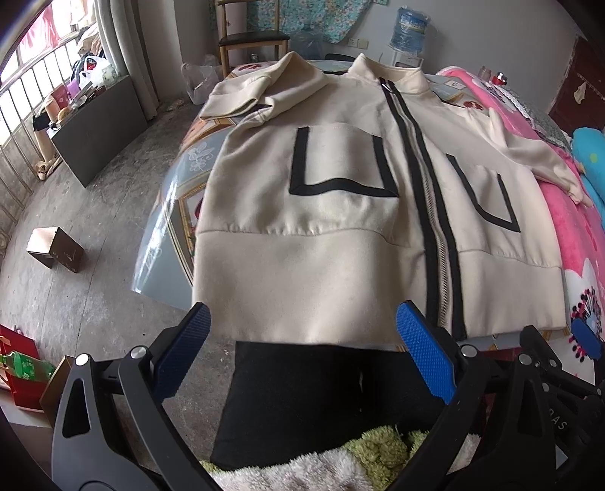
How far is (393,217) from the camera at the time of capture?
0.21 meters

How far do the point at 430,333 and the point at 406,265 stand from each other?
123 mm

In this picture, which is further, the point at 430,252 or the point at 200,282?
the point at 430,252

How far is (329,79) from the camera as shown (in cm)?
39.4

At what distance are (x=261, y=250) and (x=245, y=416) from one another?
0.17 metres

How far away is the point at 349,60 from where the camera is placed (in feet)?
4.35

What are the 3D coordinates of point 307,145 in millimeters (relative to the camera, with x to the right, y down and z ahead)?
(4, -119, 277)

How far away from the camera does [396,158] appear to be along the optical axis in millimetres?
273

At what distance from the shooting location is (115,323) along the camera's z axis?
1.881 ft

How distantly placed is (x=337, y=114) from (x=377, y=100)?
0.12 m

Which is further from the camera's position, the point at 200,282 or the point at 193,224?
the point at 193,224

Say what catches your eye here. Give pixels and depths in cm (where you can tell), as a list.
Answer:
- small brown box (55, 250)
- water bottle (410, 28)
- patterned table (166, 234): 21.0 cm
- cream zip-up jacket (321, 226): 20.2 cm
- wooden chair (250, 34)

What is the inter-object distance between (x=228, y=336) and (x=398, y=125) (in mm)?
374

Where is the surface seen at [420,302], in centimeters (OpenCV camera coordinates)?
(10.2, 5.5, 18.1)

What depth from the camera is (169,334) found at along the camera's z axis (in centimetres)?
7.6

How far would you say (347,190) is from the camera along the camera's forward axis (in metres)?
0.22

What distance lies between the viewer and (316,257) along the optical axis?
0.19 metres

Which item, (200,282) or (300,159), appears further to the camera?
(300,159)
